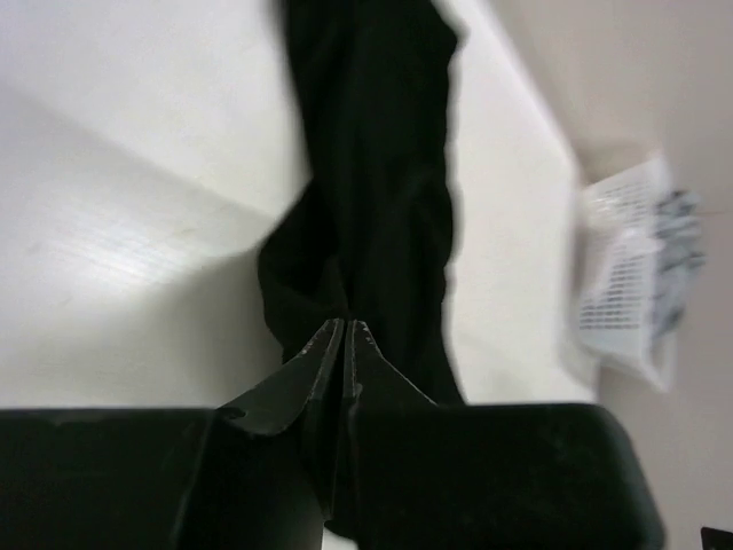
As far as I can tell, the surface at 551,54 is 57.5 cm from the camera.
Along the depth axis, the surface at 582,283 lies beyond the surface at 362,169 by 38.0 cm.
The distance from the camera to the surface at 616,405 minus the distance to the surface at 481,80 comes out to 31.8 cm.
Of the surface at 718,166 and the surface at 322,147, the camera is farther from the surface at 718,166.
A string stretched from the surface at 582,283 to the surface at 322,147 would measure 56.2 cm.
